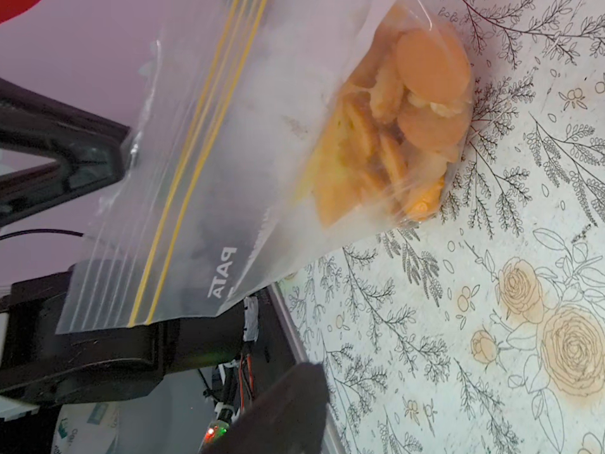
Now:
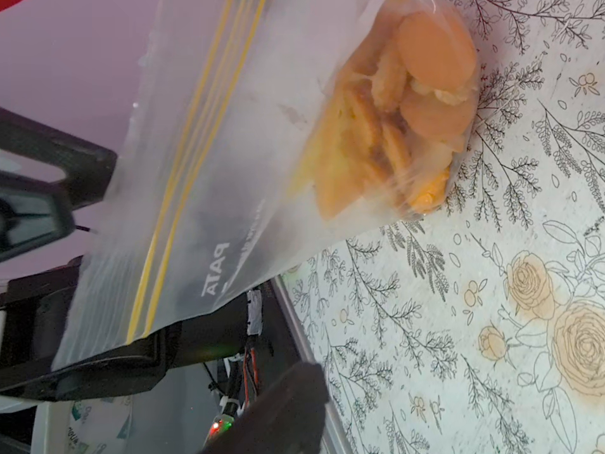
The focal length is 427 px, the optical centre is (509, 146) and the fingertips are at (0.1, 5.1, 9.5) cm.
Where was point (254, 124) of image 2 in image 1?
[256, 133]
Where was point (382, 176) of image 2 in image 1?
[379, 185]
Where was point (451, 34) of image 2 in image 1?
[446, 50]
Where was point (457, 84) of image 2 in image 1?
[452, 97]
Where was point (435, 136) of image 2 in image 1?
[430, 147]
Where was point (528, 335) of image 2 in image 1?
[518, 338]
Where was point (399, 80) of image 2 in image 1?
[396, 93]
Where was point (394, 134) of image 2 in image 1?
[392, 145]
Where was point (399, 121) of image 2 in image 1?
[396, 132]
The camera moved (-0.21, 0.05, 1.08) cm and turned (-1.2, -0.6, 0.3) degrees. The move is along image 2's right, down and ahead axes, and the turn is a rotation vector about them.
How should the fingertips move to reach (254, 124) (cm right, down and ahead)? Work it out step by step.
In image 1: (256, 133)
Lens distortion: small, but non-square pixels can throw off triangulation
Depth by eye: about 14.4 cm
Right of the camera = (x - centre x) * depth / focal length = (254 - 509) * 14.4 / 427 = -8.6 cm
Down from the camera = (y - centre y) * depth / focal length = (124 - 146) * 14.4 / 427 = -0.7 cm
From the fingertips = (right, down, depth) - fingertips = (-8.6, -0.7, 14.4) - (0.1, 5.1, 9.5) = (-8.7, -5.8, 4.9) cm
Is that point where the fingertips would close? no
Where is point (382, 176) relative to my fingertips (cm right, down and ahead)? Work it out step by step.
In image 1: (379, 185)
Lens distortion: small
With the camera's turn undone = (379, 185) rotated by (1.2, 0.6, -0.3) degrees = (384, 177)
Disparity in x = 384 - 382 = 2 px, too small to triangulate
Depth by eye: about 22.4 cm
Right of the camera = (x - centre x) * depth / focal length = (382 - 509) * 22.4 / 427 = -6.7 cm
Down from the camera = (y - centre y) * depth / focal length = (176 - 146) * 22.4 / 427 = 1.6 cm
From the fingertips = (right, down, depth) - fingertips = (-6.7, 1.6, 22.4) - (0.1, 5.1, 9.5) = (-6.8, -3.5, 12.9) cm
Is that point where the fingertips would close? no
